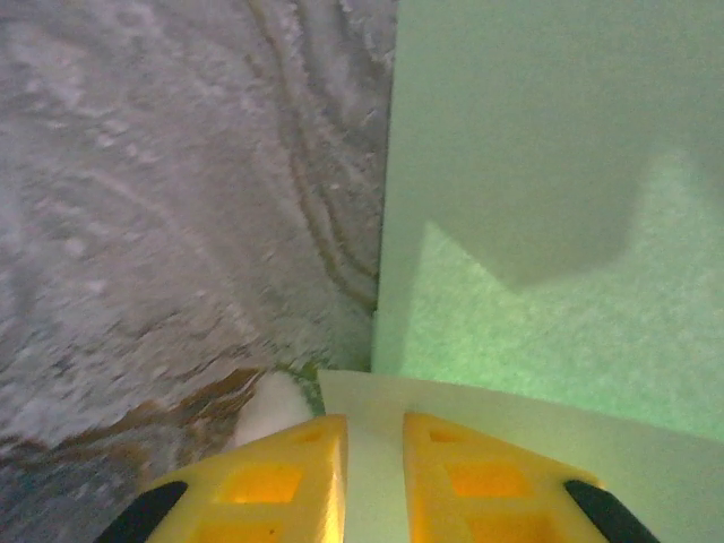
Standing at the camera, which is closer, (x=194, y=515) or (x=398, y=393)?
(x=194, y=515)

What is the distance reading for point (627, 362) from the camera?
9.8 centimetres

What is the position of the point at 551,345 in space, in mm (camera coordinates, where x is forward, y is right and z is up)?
(101, 42, -17)

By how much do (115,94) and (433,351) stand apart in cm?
8.7

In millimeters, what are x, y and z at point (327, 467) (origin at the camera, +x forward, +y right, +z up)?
(67, -6, -30)

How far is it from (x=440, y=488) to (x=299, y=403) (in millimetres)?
51

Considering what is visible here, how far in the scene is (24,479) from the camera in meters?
0.07

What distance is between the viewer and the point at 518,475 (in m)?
0.07

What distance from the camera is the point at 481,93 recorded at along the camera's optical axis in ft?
0.36

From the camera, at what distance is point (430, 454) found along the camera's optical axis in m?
0.07

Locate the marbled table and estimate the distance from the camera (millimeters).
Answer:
[147, 204], 74 millimeters

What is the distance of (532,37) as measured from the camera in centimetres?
10.8

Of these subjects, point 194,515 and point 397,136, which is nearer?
point 194,515

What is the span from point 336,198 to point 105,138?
0.162 ft

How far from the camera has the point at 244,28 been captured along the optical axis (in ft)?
0.27

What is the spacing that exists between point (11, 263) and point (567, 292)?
10.3 centimetres

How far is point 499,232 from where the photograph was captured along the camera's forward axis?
108 millimetres

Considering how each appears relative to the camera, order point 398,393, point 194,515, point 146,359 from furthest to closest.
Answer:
point 398,393, point 146,359, point 194,515
